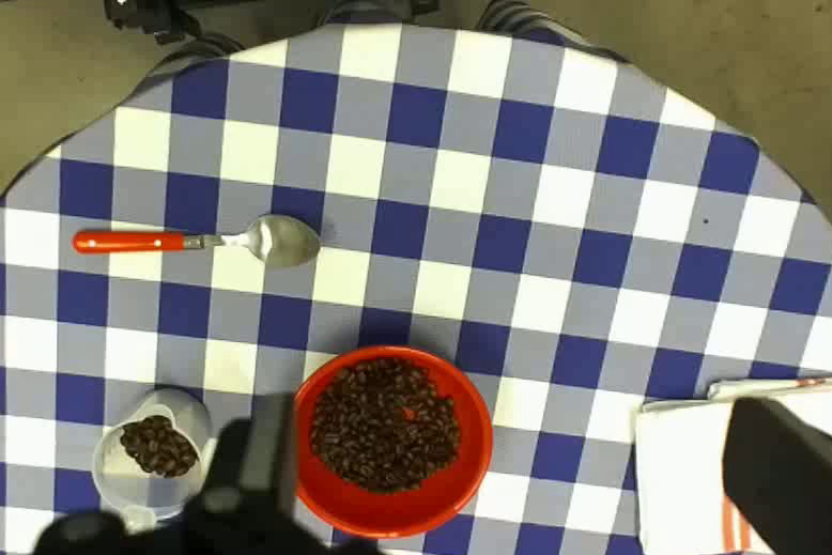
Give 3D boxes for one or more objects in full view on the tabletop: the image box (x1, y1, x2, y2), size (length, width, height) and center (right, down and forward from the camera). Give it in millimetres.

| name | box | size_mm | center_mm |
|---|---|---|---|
| spoon with red handle | [73, 214, 321, 267] | [186, 36, 22] | [-167, -25, 595] |

